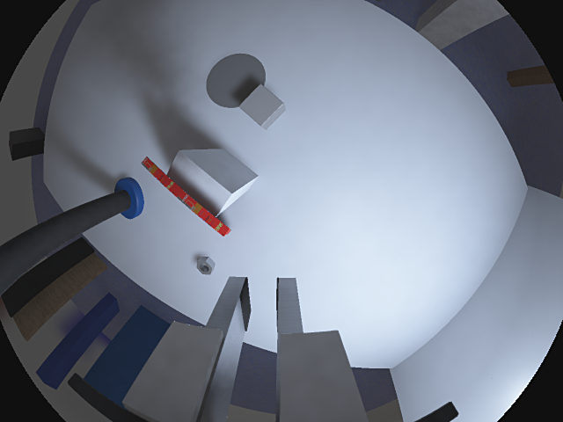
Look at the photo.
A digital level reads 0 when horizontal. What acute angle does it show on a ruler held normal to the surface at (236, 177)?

0 degrees

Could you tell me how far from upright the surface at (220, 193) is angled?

90 degrees

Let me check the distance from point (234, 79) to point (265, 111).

9.5 cm

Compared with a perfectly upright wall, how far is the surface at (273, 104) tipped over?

89 degrees

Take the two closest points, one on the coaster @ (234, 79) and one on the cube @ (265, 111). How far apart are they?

0.6 cm

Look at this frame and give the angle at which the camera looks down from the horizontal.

71 degrees

